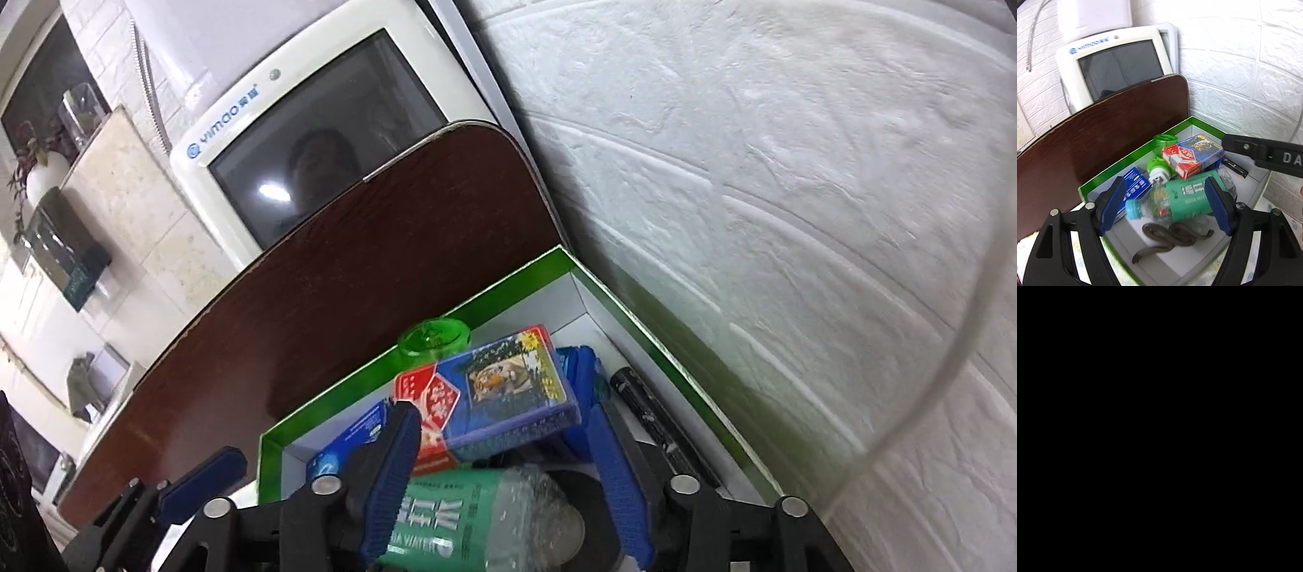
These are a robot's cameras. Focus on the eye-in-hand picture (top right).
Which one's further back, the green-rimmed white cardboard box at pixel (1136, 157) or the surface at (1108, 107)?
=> green-rimmed white cardboard box at pixel (1136, 157)
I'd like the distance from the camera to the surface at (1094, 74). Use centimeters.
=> 18.7
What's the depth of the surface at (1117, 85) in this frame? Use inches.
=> 8.6
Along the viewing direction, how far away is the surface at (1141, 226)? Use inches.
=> 7.8
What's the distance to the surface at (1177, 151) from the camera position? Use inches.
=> 8.0
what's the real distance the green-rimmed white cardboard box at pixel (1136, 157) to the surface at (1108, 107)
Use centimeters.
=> 10.5
